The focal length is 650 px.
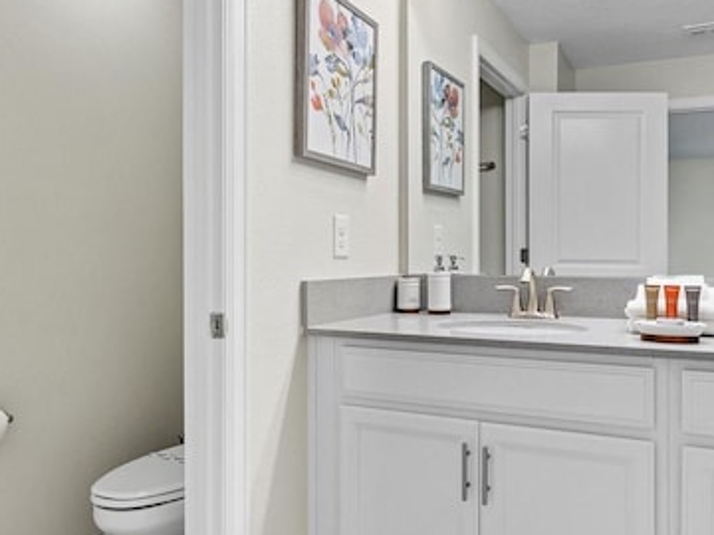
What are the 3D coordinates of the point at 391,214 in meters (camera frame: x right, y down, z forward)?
(0.12, -0.17, 2.04)

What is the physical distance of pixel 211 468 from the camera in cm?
144

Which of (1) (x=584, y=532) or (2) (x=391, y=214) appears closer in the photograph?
(1) (x=584, y=532)

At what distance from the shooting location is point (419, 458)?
151 cm

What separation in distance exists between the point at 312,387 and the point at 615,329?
0.78m

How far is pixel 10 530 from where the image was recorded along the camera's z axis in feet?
6.79

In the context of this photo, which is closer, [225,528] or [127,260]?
[225,528]

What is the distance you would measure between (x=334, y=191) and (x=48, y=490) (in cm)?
135

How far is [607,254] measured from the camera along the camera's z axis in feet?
5.94

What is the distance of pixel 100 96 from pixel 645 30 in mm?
1794

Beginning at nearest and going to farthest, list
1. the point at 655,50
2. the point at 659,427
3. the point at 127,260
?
1. the point at 659,427
2. the point at 655,50
3. the point at 127,260

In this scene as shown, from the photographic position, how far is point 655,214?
5.72 ft

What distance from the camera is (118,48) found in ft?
7.86

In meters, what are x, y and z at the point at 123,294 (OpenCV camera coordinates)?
(-0.82, 0.10, 2.43)

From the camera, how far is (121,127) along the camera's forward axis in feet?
7.94

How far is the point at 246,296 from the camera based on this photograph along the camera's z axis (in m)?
1.47

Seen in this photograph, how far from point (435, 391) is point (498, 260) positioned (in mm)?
649

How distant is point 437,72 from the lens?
2.08m

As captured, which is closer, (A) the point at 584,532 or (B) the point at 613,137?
(A) the point at 584,532

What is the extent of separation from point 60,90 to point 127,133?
0.89 feet

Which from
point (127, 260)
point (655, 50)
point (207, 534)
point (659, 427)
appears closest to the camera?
point (659, 427)

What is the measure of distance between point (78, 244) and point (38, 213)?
17cm

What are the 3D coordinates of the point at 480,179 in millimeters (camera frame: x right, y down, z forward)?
(403, -283, 2038)
